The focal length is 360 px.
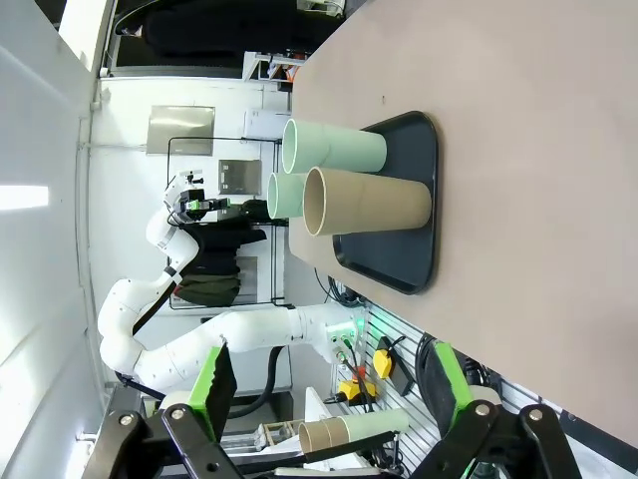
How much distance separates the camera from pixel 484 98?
0.362 meters

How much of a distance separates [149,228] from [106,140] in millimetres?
3536

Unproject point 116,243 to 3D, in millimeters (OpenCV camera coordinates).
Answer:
(-2452, -75, 3842)

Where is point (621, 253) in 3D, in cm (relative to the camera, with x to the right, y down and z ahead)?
(24.5, 0.3, 22.2)

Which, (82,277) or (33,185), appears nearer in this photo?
(33,185)

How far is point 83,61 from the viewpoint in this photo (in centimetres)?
306.5

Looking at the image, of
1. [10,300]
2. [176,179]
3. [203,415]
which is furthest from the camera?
[10,300]

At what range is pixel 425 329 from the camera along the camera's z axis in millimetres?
488

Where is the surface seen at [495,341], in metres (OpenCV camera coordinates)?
(0.194, 0.101, 0.361)

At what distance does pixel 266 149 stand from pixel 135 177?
162.7 cm

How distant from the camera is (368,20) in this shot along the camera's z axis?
60.9 centimetres

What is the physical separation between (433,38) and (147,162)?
4117 mm

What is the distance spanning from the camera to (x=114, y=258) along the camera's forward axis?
3.857 metres

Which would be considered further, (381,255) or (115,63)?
(115,63)

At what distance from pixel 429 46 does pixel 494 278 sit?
33.6 centimetres

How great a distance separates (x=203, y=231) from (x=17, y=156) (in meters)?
2.209

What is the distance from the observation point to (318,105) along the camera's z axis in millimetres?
889

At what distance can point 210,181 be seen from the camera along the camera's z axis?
4096mm

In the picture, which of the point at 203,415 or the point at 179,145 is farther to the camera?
the point at 179,145

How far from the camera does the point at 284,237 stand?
4.459 m

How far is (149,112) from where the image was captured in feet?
12.312

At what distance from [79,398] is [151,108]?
343.7 centimetres

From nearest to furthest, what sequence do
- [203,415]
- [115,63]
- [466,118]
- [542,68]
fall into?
[203,415]
[542,68]
[466,118]
[115,63]
